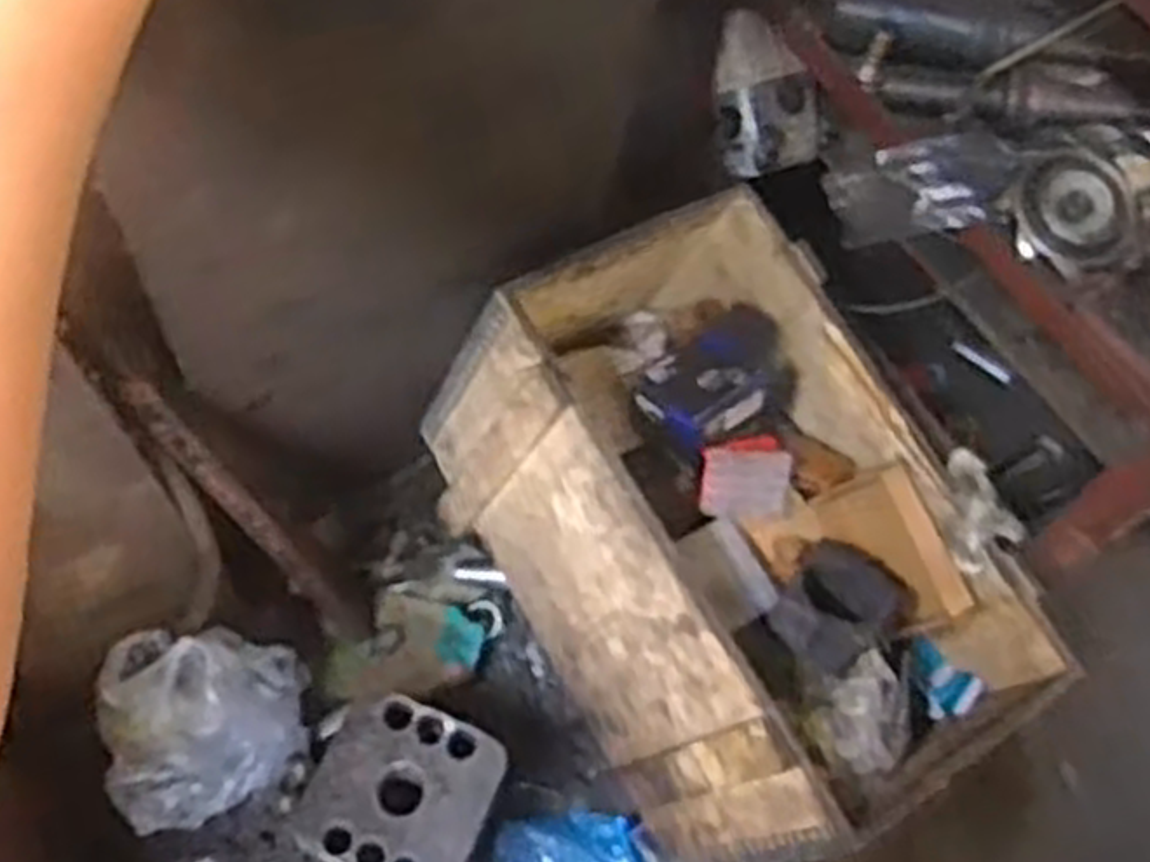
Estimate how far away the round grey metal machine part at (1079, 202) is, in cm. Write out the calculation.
Endpoints: (1014, 211), (1140, 212)
Actual span ~ 9.0 cm
Span in pixels = sqrt((1140 - 1014)**2 + (212 - 211)**2) = 126 px
Focal length ~ 1290 px
Depth = focal length * actual span / span in pixels = 1290 * 9.0 / 126 = 92.1 cm
